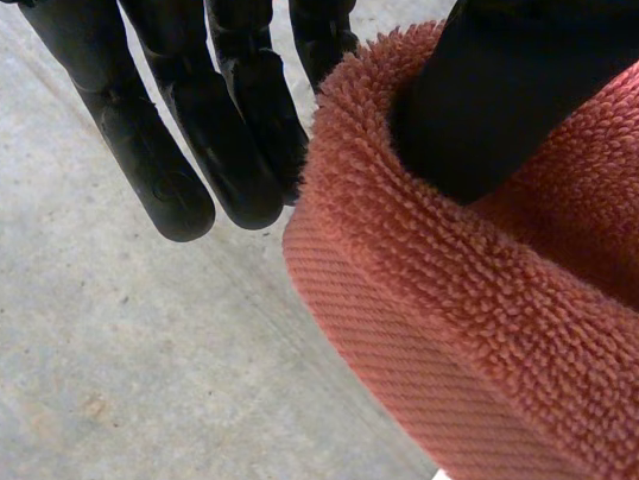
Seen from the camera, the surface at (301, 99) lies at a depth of 779 mm.
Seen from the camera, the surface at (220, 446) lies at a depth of 619 mm.
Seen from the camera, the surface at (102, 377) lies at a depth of 601 mm.
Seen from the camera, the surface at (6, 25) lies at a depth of 677 mm.
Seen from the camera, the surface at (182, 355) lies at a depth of 634 mm.
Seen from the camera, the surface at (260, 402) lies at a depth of 647 mm.
